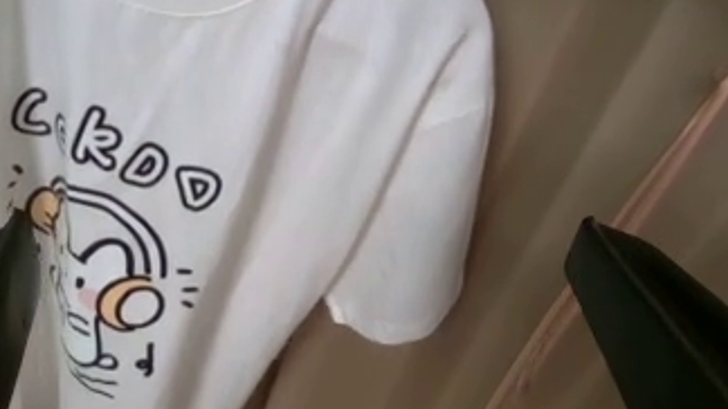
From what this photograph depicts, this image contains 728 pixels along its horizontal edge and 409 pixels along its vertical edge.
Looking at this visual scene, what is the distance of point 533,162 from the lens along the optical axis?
0.588 m

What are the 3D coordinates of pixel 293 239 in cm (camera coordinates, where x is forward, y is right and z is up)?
(57.2, -5.7, -2.8)

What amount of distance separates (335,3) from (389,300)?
0.269 meters

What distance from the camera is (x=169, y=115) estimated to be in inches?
18.86

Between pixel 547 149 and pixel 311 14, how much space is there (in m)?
0.218

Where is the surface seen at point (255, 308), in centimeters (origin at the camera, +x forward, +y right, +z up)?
(61.1, -9.4, -9.0)

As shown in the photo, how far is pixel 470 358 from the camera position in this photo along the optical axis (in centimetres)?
68.7

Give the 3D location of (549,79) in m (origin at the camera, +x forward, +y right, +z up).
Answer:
(0.566, 0.133, 0.089)

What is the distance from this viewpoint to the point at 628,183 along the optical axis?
54.2cm

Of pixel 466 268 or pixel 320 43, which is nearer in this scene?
pixel 320 43

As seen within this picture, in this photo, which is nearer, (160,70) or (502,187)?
(160,70)

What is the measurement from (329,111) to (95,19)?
16.6 centimetres

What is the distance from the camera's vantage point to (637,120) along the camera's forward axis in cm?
51.8

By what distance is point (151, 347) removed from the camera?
1.920ft

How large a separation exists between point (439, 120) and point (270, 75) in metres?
0.129

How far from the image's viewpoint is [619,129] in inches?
20.65

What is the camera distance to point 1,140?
0.463 meters

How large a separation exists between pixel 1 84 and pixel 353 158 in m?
0.247

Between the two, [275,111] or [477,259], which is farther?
[477,259]

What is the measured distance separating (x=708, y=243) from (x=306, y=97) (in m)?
0.293

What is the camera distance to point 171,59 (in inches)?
18.02
